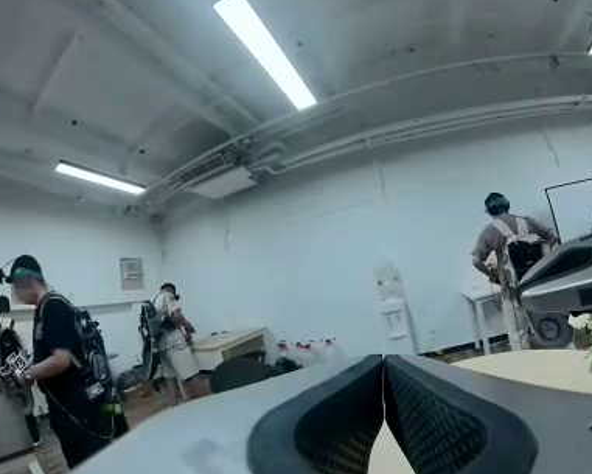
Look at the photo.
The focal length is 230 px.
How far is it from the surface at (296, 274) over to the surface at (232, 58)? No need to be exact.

about 2.6 metres

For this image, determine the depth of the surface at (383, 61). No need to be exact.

about 2.3 metres

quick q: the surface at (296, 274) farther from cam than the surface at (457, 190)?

yep

